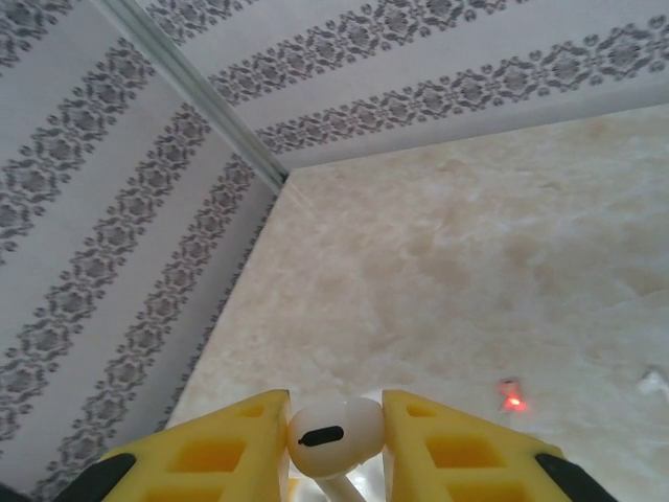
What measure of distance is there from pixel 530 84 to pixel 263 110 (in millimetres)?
455

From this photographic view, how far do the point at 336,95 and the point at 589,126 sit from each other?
0.374 m

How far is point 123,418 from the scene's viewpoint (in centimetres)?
66.1

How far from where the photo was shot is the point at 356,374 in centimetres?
51.3

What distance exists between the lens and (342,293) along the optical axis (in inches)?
23.69

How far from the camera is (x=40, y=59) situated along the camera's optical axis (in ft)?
1.874

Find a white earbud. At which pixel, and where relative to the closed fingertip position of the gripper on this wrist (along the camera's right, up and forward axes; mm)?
(332,434), offset (-1, -3, -5)

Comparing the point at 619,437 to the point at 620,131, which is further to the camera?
the point at 620,131

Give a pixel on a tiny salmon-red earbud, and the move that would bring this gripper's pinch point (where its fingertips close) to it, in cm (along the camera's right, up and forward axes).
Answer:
[511, 398], offset (17.2, -10.5, 30.6)

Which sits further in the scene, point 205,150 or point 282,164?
point 282,164

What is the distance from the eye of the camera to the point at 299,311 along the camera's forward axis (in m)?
0.631

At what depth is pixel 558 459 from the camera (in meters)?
0.062

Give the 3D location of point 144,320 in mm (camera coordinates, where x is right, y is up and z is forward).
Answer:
(-320, -110, 690)

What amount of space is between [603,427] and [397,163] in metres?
0.476

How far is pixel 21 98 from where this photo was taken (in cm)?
55.4

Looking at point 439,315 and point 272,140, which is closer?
point 439,315

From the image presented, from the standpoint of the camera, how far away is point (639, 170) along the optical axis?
45.9 centimetres

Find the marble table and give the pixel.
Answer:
(439, 241)

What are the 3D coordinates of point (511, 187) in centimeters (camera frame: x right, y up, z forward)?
(23.4, 9.0, 54.2)

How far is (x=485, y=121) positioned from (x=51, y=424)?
30.43 inches
